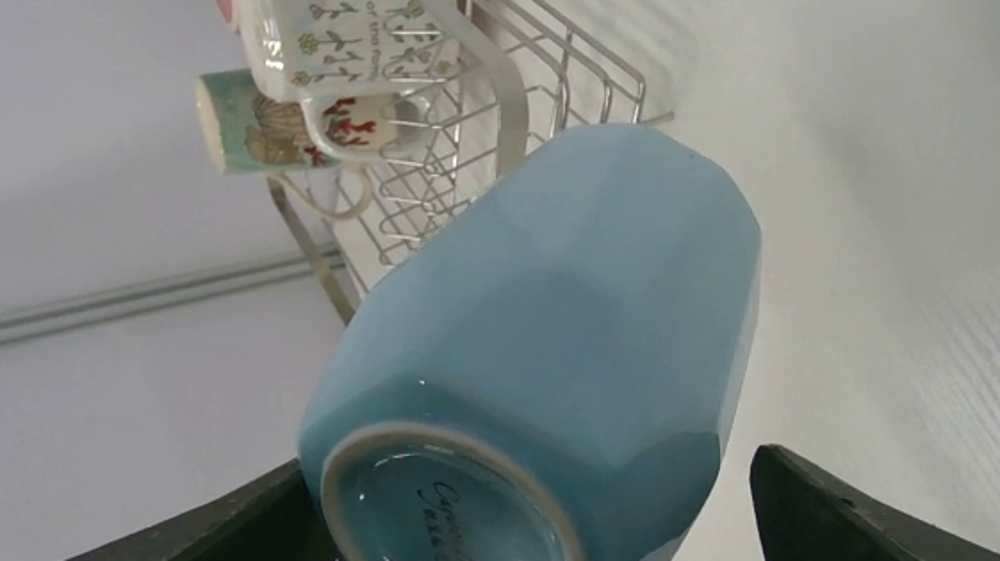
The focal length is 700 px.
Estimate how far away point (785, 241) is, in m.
0.316
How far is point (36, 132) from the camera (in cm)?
61.4
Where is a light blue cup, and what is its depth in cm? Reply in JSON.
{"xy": [517, 422], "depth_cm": 10.0}
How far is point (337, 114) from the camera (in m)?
0.560
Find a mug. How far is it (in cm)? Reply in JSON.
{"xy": [252, 132], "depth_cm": 53.3}
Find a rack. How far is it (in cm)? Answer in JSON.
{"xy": [528, 52], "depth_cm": 43.8}
